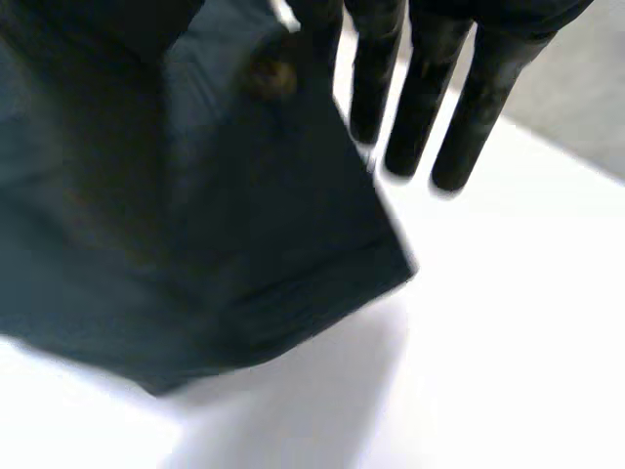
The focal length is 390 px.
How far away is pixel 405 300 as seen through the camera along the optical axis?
0.31 meters

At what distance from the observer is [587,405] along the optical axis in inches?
10.98
